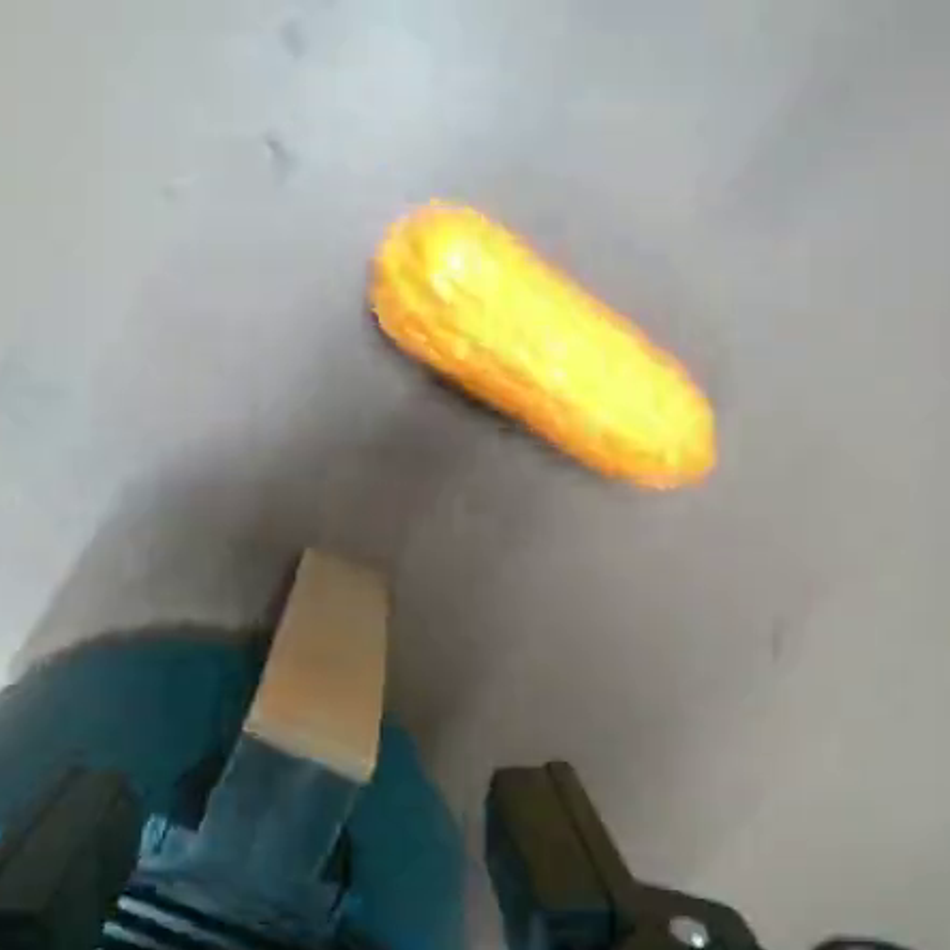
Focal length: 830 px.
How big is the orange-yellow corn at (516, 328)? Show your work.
Physical size ≈ 13.3 cm
Opposite edges: (383, 244), (716, 455)
Size in pixels = √((716 − 383)² + (455 − 244)²) = 394 px
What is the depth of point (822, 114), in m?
0.27
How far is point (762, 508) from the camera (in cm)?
31.4
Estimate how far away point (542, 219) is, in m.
0.28
